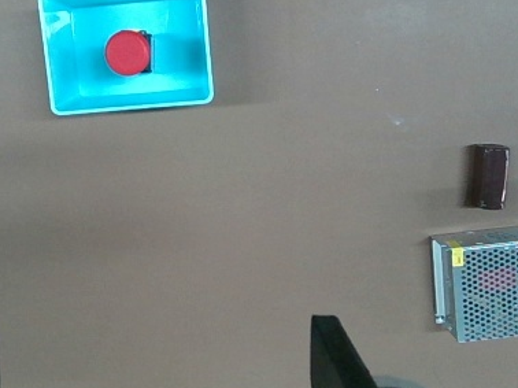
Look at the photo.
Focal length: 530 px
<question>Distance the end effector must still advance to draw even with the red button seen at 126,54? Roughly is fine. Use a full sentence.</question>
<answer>The red button seen at 126,54 lies ahead of the gripper tips, along the gripper axis, by 30 cm.</answer>
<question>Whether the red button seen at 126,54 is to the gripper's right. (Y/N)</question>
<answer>N</answer>
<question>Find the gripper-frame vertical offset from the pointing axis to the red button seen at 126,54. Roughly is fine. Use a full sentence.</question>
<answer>For the arm to point straight at the red button seen at 126,54, its up/down shift in the gripper frame is 10 cm up.</answer>
